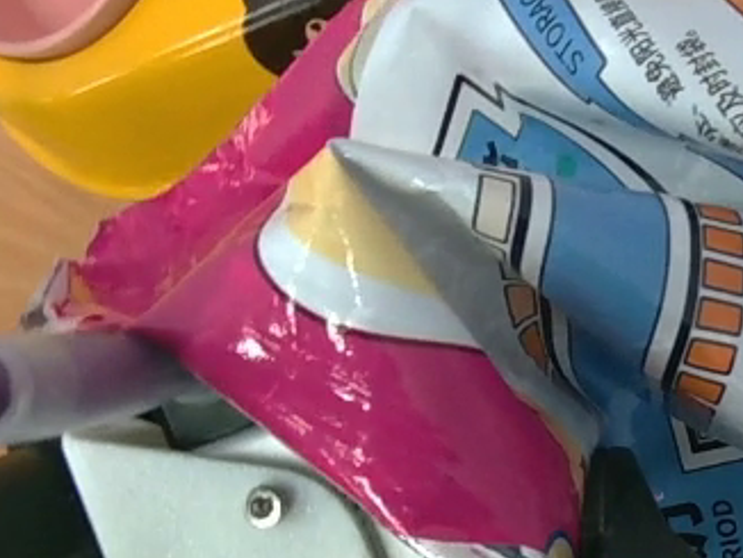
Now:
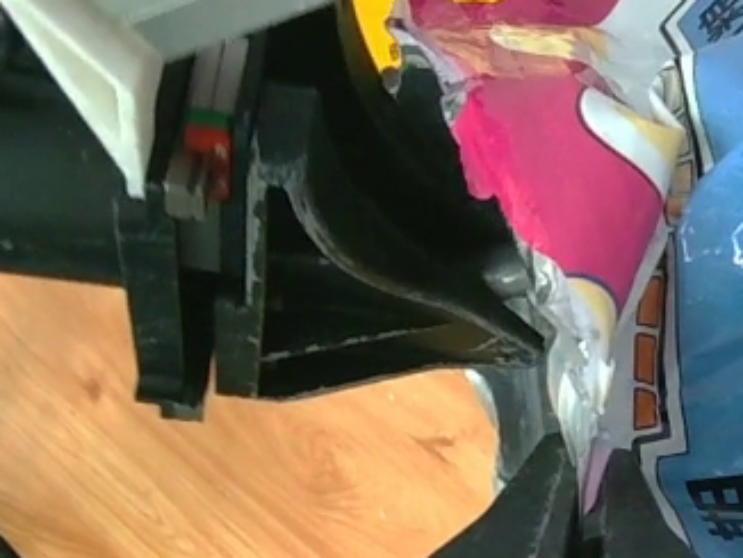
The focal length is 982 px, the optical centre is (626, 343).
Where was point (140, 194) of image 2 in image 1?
out of view
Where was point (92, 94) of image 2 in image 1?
out of view
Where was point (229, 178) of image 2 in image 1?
out of view
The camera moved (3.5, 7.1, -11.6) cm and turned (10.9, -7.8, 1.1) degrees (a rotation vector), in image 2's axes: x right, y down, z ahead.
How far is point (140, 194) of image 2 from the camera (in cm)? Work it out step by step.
Match in image 1: out of view, so can't triangulate
Estimated depth ≈ 17.8 cm
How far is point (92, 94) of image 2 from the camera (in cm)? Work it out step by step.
Match in image 1: out of view, so can't triangulate
Estimated depth ≈ 15.6 cm
